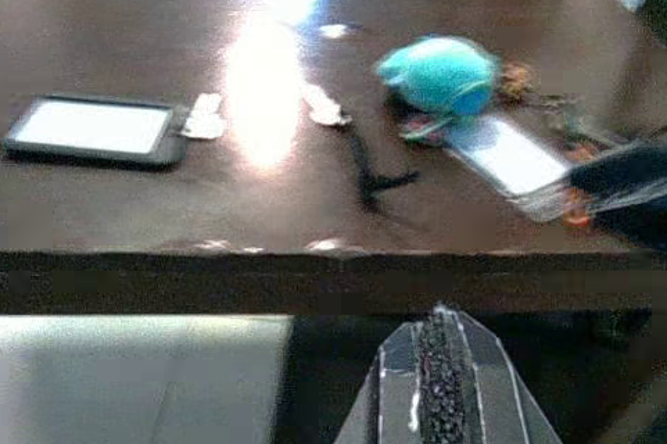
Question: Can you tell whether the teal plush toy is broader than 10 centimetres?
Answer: No.

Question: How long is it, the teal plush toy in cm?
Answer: 8.3

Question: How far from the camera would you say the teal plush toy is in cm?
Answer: 37.9

